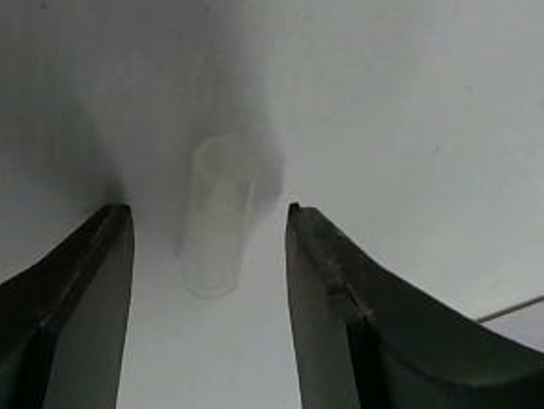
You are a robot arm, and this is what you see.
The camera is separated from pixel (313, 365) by 11.2 centimetres.
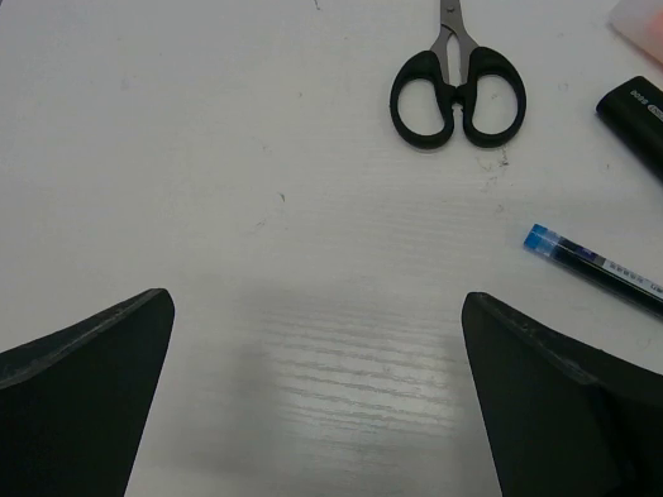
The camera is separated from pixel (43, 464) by 8.6 centimetres.
